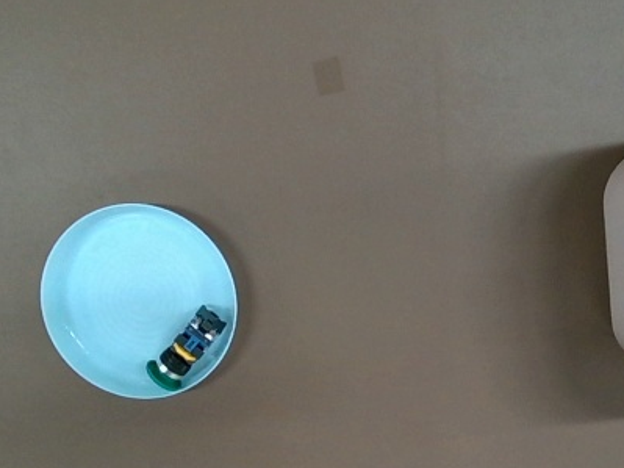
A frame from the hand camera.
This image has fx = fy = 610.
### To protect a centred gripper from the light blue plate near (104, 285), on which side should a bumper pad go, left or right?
Left.

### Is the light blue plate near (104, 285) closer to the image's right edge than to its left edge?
No.

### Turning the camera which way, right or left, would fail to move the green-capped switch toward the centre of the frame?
Right.

